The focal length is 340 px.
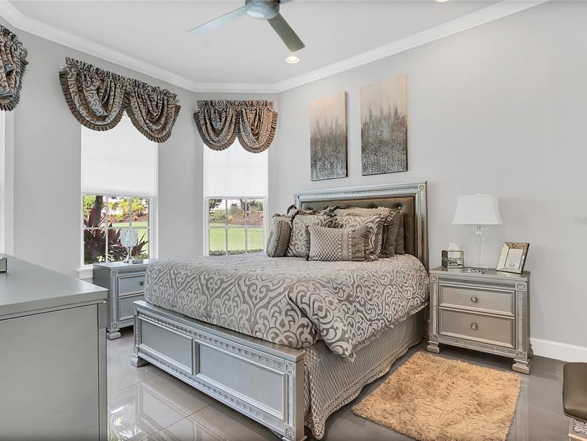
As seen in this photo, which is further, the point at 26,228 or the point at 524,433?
the point at 26,228

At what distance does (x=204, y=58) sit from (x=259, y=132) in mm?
1135

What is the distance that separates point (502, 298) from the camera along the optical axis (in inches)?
107

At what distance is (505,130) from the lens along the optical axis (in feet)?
10.2

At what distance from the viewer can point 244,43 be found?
364cm

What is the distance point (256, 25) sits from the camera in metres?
3.32

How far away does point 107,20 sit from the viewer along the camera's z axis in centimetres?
315

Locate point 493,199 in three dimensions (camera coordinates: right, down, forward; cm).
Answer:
(169, -18, 299)

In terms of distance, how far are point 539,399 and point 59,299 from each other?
2.69m

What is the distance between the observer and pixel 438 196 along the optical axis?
3.48 m

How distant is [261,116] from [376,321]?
3331mm

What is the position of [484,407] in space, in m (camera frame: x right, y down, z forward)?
(1.12, 1.10, 2.08)

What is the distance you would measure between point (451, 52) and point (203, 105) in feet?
9.80

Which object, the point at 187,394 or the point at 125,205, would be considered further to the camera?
the point at 125,205

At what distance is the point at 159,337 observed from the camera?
246 cm

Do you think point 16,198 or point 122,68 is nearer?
point 16,198

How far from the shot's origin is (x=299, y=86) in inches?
181

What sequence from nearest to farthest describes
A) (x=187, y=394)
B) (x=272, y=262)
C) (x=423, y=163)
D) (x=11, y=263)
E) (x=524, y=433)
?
(x=11, y=263), (x=524, y=433), (x=187, y=394), (x=272, y=262), (x=423, y=163)

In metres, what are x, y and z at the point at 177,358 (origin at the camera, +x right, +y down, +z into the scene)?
(-0.79, 0.94, 2.31)

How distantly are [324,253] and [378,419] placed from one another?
1279 millimetres

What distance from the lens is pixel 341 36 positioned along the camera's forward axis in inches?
139

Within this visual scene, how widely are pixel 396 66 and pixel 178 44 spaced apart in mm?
2347

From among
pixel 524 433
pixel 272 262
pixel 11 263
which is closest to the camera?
pixel 11 263
